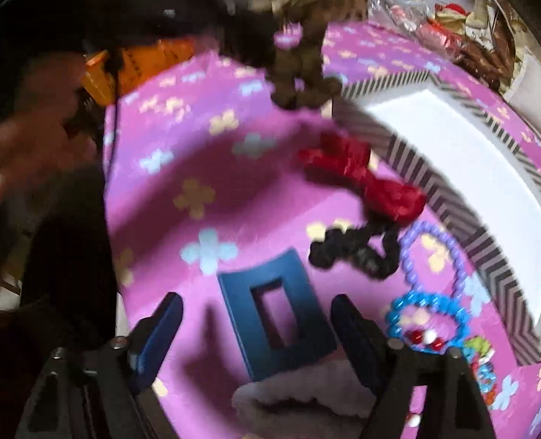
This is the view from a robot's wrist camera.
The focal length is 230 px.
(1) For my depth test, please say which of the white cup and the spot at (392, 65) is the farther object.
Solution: I can't find the white cup in this picture.
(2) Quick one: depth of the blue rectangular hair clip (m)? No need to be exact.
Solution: 0.11 meters
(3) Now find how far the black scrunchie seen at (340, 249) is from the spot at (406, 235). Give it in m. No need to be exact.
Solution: 0.06 meters
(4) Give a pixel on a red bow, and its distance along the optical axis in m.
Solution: (377, 181), 0.15 meters
